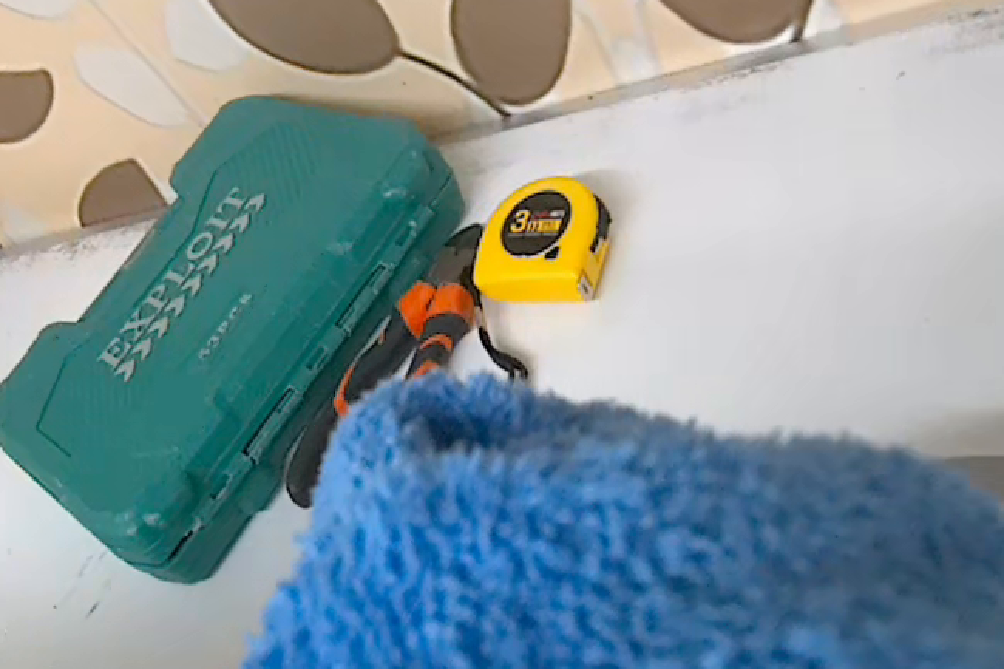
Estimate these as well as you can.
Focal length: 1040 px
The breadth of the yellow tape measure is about 2.3 inches.
